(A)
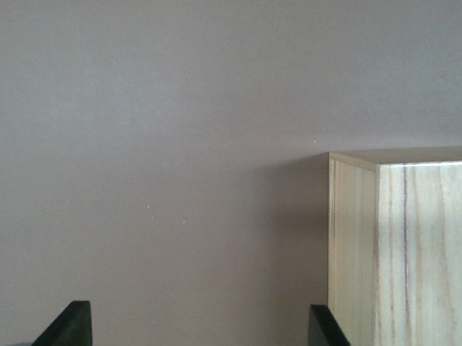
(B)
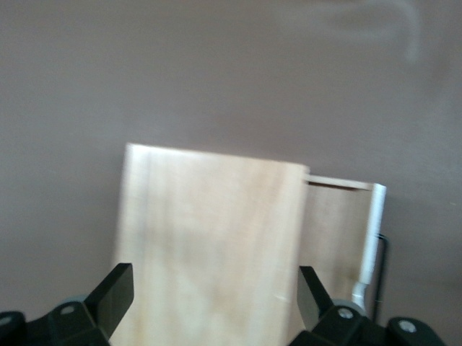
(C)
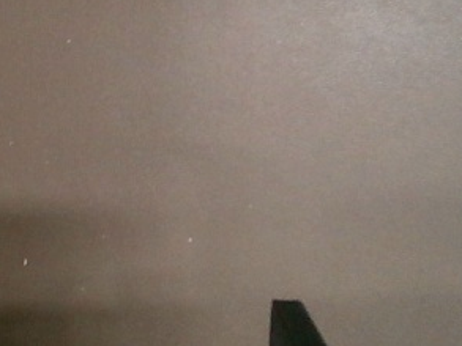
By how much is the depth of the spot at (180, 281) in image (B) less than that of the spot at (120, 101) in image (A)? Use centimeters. 20.5
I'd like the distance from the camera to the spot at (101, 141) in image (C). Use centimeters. 28.1
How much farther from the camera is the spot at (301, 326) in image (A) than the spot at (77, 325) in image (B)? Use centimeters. 55.2
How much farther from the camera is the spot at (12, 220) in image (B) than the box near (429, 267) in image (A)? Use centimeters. 25.5
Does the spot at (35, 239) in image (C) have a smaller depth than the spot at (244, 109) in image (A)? Yep.
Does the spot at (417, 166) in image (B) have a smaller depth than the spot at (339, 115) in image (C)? Nope.
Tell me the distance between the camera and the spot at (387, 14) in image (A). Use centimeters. 59.2
